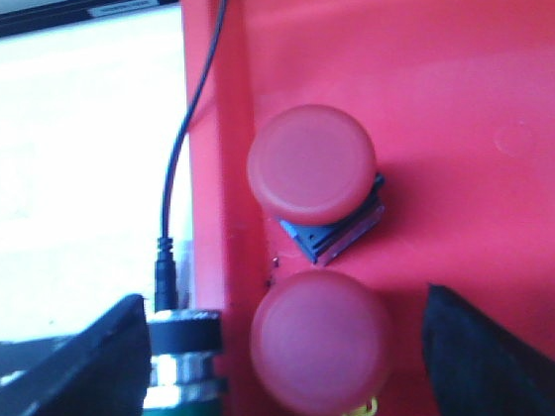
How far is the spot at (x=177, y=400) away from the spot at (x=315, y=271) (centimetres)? 5.3 centimetres
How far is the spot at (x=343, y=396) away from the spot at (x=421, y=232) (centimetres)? 10.2 centimetres
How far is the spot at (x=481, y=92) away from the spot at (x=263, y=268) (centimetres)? 12.6 centimetres
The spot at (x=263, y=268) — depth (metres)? 0.212 metres
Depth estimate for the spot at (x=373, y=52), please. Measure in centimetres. 23.4 centimetres
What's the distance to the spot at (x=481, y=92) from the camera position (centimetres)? 22.0 centimetres
